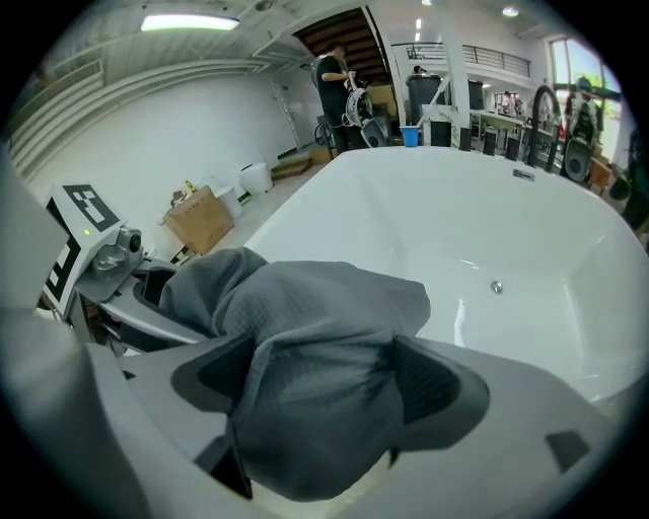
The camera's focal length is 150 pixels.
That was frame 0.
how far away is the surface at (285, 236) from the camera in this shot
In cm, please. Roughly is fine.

31 cm

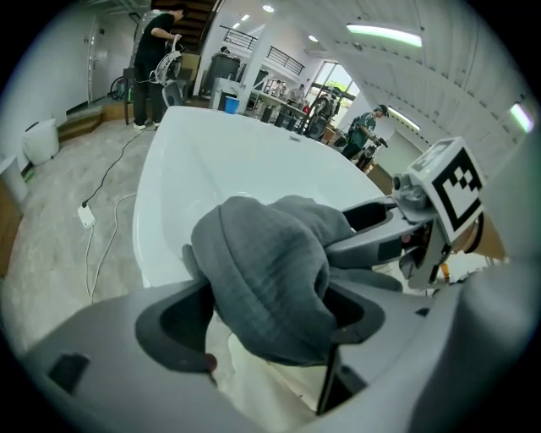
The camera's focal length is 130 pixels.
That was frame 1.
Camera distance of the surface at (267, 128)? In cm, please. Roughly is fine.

62 cm

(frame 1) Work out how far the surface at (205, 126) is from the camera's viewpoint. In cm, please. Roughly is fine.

46 cm

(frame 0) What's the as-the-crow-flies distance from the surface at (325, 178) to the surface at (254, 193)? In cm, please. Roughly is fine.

262 cm

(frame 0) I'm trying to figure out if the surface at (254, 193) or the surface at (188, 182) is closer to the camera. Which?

the surface at (188, 182)

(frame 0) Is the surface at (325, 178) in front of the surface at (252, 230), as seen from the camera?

yes

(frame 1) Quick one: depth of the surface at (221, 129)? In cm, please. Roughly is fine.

51 cm

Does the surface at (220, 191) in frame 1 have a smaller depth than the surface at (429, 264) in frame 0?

no

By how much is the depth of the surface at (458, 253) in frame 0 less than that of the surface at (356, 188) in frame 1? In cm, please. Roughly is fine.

50 cm

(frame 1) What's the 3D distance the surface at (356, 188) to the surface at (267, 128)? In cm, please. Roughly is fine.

95 cm

